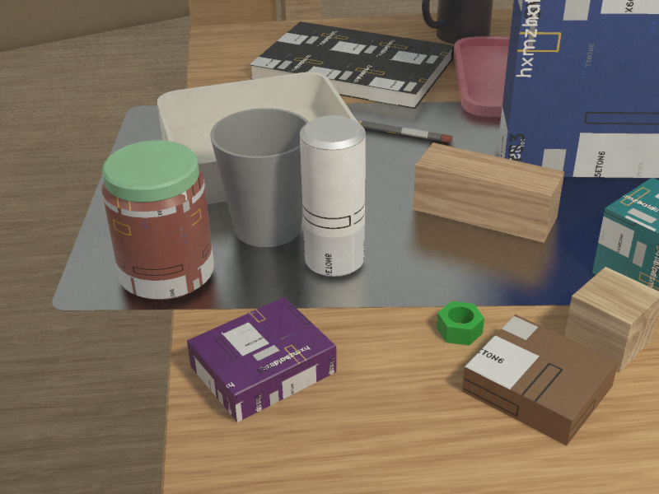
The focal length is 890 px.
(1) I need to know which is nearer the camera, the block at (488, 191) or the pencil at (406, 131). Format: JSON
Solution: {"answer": "block"}
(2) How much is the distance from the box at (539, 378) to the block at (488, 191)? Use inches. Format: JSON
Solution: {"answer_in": 8.9}
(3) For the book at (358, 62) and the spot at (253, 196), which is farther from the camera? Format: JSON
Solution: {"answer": "book at (358, 62)"}
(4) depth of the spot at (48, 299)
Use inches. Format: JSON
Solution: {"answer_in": 84.5}
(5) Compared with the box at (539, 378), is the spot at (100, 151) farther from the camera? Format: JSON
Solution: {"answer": true}
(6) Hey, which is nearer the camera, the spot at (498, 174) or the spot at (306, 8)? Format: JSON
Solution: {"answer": "spot at (498, 174)"}
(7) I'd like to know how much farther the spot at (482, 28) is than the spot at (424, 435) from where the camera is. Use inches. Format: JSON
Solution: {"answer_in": 21.1}
